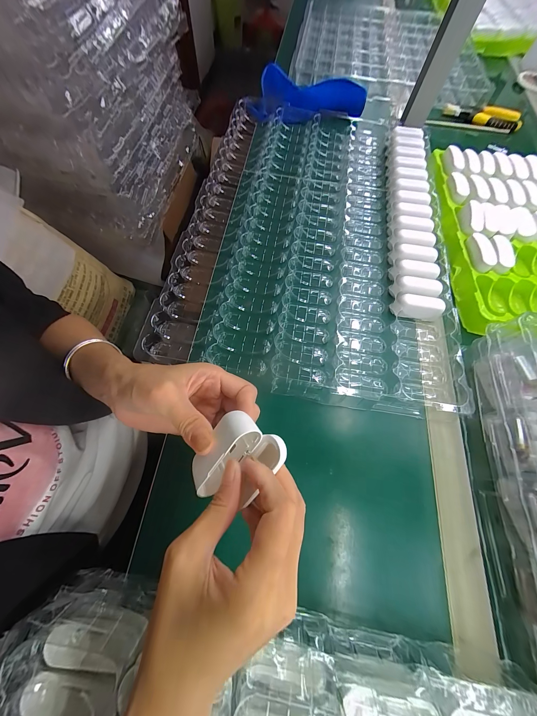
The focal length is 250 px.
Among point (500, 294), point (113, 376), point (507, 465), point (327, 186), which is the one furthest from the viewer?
point (327, 186)

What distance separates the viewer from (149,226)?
76.8cm

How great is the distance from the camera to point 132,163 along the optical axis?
662 mm

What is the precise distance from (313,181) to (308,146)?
3.13 inches

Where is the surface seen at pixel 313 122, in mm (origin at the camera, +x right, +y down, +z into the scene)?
(86, -451, 471)

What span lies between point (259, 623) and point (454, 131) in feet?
2.905

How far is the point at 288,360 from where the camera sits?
310 millimetres

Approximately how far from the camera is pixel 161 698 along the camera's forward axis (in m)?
0.120

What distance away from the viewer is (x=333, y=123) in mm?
490

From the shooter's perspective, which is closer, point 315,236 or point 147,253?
point 315,236

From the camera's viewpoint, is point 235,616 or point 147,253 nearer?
point 235,616

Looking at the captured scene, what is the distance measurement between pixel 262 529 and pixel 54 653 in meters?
0.211

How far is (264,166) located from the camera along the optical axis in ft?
1.449

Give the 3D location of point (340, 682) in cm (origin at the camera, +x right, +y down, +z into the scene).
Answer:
(5.2, 23.3, 17.6)

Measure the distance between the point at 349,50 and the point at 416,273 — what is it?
0.732 meters

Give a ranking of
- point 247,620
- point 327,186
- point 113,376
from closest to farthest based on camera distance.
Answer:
point 247,620
point 113,376
point 327,186

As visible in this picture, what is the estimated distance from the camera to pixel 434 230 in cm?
38.3

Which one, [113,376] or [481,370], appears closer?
[113,376]

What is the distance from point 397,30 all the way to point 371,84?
0.272m

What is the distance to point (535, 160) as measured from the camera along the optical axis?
17.27 inches

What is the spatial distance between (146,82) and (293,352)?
2.912ft

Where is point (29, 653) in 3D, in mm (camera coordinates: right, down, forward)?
(-170, 210, 174)

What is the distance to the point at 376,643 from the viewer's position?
20.1 cm
